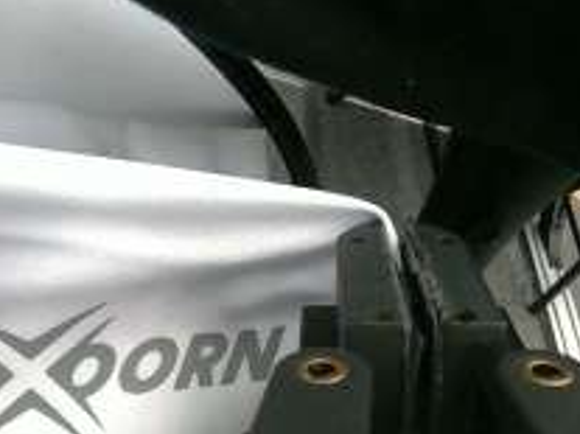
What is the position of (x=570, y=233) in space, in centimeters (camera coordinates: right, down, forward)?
(63.0, 3.7, 131.3)

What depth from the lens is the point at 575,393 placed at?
0.214ft

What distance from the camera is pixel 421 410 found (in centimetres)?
8.6

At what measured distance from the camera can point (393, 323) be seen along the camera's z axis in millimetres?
81

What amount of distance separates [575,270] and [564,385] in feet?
3.713

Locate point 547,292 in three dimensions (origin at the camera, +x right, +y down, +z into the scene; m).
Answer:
(0.515, 0.151, 1.167)

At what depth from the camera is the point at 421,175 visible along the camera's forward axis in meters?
1.323

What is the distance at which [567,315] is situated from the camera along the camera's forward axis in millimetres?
1244

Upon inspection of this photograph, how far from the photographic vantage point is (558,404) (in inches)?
2.50

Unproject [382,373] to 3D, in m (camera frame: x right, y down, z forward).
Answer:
(0.013, 0.021, 0.082)

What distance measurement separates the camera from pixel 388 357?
3.19 inches

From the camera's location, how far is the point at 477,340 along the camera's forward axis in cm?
7.9

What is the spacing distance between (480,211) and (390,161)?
3.176 ft

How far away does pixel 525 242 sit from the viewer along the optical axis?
1.298m
